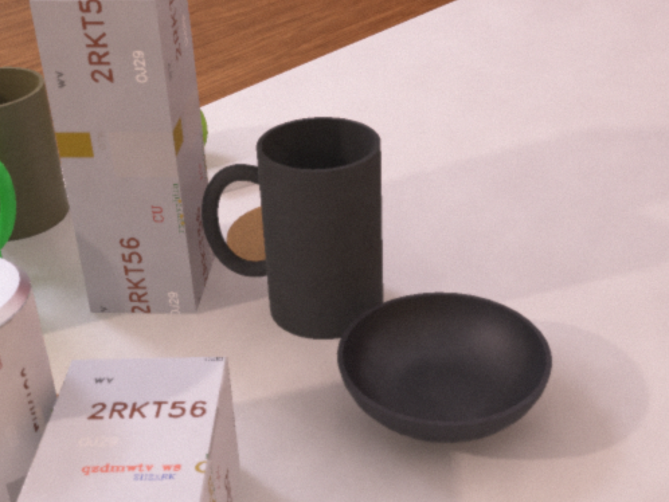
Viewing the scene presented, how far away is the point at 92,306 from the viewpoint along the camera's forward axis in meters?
0.625

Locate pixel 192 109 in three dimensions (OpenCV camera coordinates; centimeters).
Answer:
(-8.5, -8.5, 60.5)

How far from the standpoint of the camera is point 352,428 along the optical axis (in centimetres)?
53.0

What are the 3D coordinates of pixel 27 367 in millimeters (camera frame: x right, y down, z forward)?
(-133, 50, 439)

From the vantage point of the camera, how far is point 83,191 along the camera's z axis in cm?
58.1

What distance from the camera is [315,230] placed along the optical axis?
0.555m

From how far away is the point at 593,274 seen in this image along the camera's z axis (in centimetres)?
64.2

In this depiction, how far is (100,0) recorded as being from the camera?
1.701ft

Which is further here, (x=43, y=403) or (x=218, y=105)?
(x=218, y=105)

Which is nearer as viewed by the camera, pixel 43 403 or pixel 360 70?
pixel 43 403

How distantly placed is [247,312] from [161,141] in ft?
0.406

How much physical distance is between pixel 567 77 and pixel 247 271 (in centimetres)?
43.9

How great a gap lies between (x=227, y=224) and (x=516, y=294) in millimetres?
212

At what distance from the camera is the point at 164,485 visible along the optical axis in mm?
404

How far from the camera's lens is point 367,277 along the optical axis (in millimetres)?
584

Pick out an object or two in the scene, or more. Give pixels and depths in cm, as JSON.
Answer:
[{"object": "box", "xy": [128, 130], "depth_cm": 55.8}, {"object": "bowl", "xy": [443, 365], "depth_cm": 56.4}, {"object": "mug", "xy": [312, 223], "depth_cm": 55.3}]
